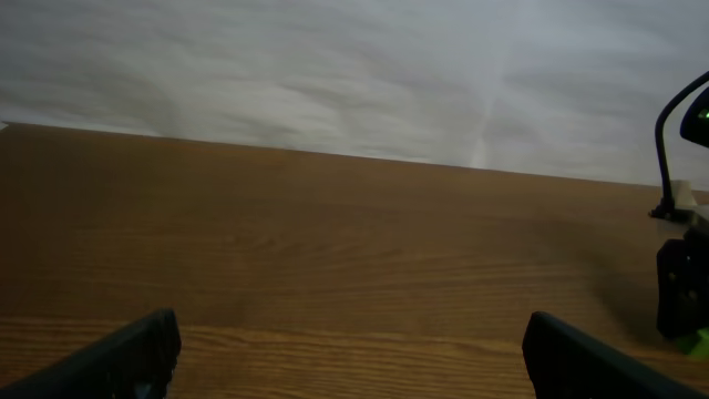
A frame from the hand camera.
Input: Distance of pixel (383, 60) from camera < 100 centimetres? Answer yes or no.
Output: yes
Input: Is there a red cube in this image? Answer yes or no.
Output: no
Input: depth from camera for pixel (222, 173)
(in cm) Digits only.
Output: 51.9
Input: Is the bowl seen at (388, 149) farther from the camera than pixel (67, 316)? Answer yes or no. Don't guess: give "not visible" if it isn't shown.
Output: not visible
